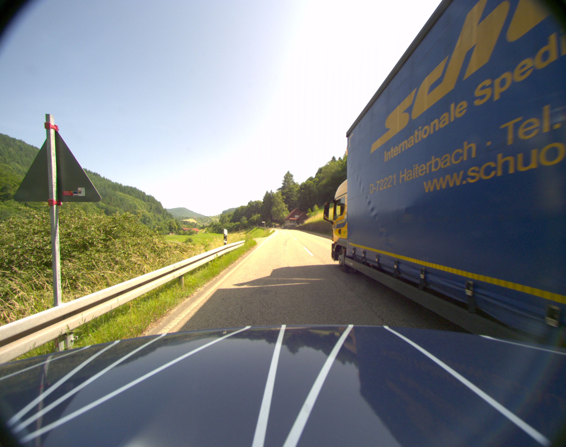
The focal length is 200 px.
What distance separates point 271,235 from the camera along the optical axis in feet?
99.2

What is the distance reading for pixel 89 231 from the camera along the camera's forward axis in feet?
21.1

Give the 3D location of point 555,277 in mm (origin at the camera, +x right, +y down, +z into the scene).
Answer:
(1718, 331, 1260)

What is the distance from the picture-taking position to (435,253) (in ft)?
7.36

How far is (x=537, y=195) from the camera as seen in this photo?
53.4 inches

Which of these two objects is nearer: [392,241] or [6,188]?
[6,188]

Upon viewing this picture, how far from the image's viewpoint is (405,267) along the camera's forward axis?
2.76 metres

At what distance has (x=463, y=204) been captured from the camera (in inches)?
74.3

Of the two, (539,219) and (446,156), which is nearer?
(539,219)

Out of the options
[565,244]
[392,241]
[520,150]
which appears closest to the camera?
[565,244]

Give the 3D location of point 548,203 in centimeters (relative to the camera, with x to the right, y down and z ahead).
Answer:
(173, -14, 130)

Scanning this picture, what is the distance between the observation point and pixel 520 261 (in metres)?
1.45

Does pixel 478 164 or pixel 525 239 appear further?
pixel 478 164

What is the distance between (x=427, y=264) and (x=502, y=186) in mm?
1098

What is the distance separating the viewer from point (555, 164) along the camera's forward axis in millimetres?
1262

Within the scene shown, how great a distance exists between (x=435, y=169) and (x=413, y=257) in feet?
3.63

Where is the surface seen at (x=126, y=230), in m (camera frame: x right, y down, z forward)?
(-5.27, 0.17, 6.62)

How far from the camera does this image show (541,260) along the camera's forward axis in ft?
4.36

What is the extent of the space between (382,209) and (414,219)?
832 mm

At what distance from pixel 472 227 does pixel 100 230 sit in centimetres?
955

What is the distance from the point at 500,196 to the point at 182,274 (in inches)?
204

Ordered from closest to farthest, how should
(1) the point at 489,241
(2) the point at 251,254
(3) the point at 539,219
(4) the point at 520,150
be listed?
1. (3) the point at 539,219
2. (4) the point at 520,150
3. (1) the point at 489,241
4. (2) the point at 251,254

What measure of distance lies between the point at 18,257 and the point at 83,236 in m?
1.37
